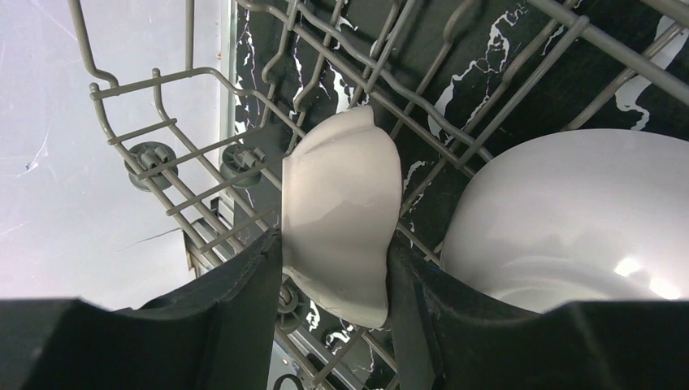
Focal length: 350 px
the white rounded dish near (340, 168) actual length (mm)	73
the dish rack depth from viewpoint (mm)	163
estimated width of the white rounded dish near (340, 168) (mm)	38
dist the dish rack near (462, 150) to the white rounded dish near (340, 168) (mm)	78
measured depth of the white rounded dish near (340, 168) (mm)	111
